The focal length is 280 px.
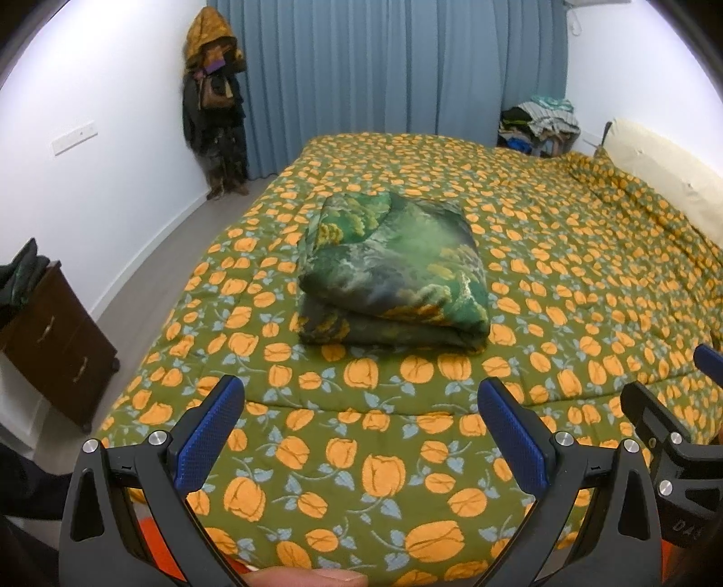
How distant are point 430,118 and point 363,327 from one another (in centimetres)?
225.9

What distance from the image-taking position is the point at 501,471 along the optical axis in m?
0.230

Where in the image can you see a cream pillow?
[655,172]

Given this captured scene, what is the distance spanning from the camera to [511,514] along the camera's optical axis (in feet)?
0.627

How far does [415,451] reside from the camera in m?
0.258

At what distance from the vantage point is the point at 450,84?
1639 millimetres

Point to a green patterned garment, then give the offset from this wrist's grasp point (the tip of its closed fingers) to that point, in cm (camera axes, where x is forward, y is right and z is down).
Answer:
[393,271], offset (17.0, 3.8, -6.6)

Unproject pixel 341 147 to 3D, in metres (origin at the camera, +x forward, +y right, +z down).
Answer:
(1.185, -0.080, -0.723)

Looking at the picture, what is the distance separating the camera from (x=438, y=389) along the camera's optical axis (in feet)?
1.007

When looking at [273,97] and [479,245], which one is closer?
[479,245]

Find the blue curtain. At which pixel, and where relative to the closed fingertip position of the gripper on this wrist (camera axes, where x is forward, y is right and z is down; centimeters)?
(384, 68), offset (148.3, 20.5, -183.9)

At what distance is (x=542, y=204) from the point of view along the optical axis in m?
0.786

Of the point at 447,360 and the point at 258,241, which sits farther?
the point at 258,241

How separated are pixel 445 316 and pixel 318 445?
0.644 ft

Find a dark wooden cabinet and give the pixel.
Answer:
(54, 343)

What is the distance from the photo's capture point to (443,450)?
25.6 cm

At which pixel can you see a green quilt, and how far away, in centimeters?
(565,280), 48.4 centimeters

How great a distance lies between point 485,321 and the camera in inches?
12.20

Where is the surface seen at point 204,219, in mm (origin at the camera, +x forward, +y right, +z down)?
(1842, -1169, -622)

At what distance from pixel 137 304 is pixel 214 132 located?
1378 mm

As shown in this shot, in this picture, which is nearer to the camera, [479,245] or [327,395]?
[327,395]

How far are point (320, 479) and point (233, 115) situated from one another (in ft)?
7.667
